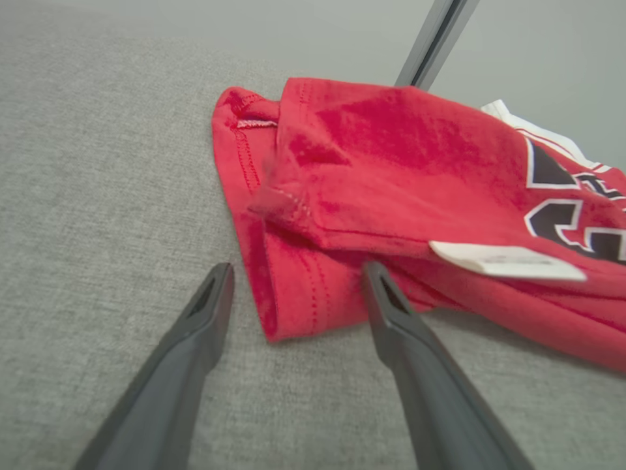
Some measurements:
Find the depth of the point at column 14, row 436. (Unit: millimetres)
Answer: That's 68 mm.
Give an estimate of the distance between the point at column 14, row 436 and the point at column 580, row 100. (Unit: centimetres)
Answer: Somewhere around 87 cm.
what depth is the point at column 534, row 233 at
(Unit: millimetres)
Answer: Around 173 mm.
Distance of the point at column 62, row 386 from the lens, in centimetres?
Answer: About 8 cm.
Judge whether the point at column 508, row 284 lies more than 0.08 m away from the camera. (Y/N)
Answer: Y.
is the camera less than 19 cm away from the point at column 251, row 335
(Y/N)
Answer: Y.
